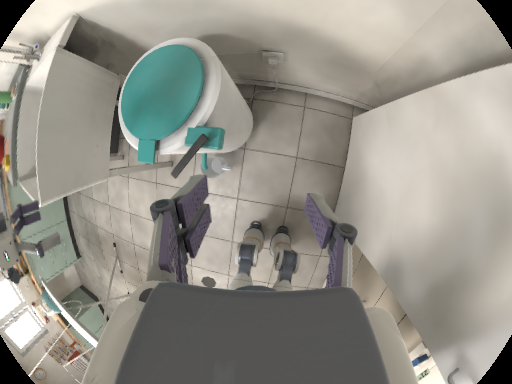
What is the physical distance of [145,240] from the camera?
1.227 metres

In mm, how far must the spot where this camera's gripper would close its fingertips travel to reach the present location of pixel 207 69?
373

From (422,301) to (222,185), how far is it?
1.061 metres

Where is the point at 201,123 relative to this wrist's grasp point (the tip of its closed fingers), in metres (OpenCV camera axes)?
(-0.123, -0.167, 0.232)

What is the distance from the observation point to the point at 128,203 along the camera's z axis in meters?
1.172

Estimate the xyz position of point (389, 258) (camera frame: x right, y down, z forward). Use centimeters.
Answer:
(40.7, 20.3, 40.4)

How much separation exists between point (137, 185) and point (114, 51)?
951mm

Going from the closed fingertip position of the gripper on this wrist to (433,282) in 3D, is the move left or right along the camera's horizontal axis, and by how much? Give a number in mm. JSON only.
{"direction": "right", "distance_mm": 393}

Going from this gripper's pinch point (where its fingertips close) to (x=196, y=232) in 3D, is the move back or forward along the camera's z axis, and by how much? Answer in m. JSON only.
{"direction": "back", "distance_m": 0.019}

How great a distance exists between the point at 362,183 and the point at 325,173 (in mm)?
306

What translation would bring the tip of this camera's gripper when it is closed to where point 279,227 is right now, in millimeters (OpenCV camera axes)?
(142, 203, 922)

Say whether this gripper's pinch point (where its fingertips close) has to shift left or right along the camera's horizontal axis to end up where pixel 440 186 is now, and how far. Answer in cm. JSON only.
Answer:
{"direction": "right", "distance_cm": 43.4}

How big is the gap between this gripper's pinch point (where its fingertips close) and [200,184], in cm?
4.6

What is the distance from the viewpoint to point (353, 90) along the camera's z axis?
680 mm

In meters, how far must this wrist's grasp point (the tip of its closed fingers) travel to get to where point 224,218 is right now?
0.998

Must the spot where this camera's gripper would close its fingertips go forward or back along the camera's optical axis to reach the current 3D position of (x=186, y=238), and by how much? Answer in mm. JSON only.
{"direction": "back", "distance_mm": 28}

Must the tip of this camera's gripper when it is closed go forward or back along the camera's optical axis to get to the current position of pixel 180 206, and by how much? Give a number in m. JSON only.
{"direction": "back", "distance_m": 0.039}

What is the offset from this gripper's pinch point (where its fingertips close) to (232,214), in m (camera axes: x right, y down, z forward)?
(-0.147, 0.127, 0.953)

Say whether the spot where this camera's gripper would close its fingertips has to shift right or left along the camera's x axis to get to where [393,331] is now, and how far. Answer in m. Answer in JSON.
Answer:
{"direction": "right", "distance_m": 0.034}

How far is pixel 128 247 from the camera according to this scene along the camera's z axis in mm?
1281
